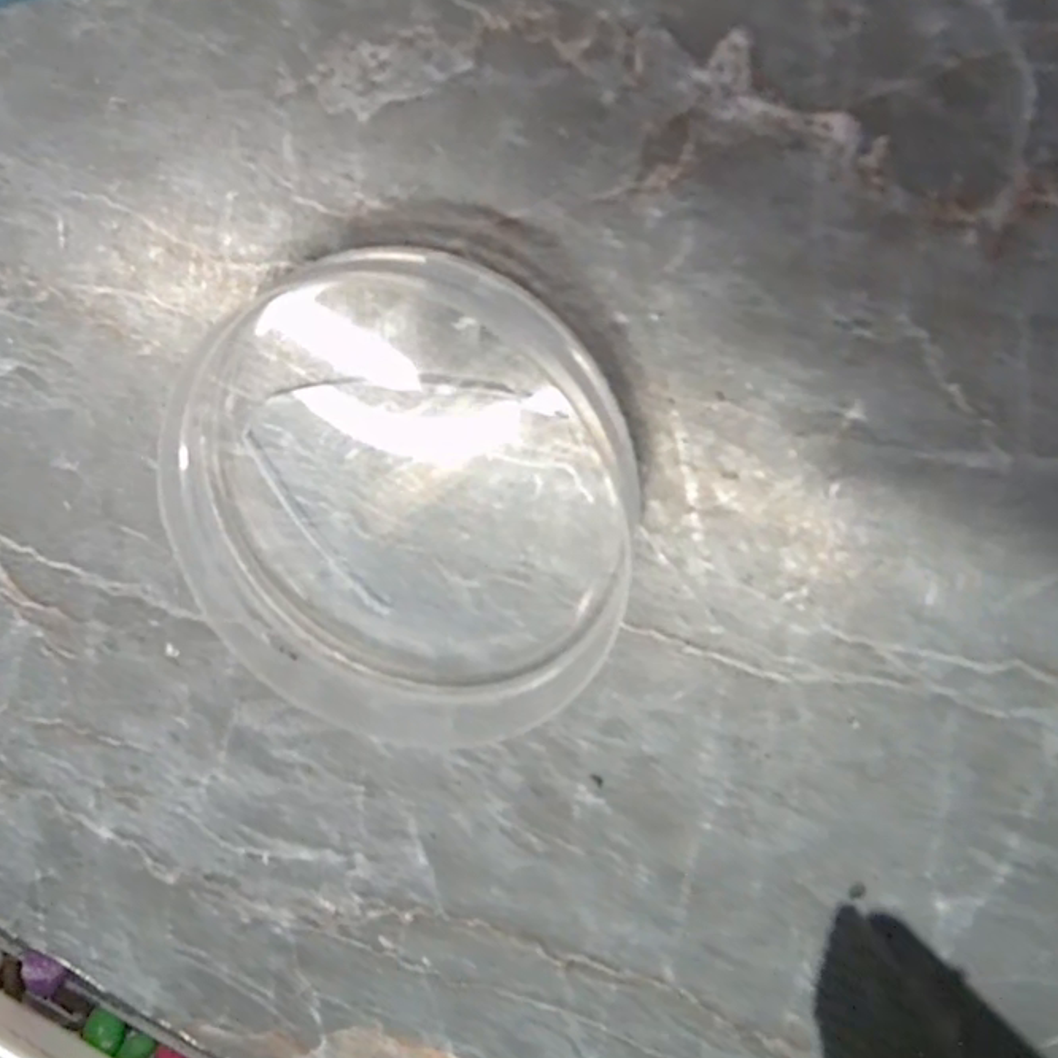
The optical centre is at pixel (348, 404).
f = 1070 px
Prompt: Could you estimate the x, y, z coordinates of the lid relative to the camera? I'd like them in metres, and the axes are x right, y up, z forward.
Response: (0.004, -0.012, 0.149)

